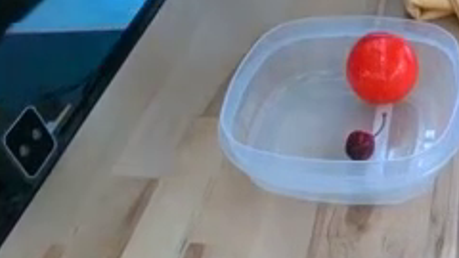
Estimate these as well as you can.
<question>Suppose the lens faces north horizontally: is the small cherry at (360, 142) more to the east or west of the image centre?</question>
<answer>East.</answer>
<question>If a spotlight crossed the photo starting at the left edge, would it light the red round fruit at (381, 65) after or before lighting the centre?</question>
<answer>After.</answer>
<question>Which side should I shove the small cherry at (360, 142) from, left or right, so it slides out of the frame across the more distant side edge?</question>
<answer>Right.</answer>
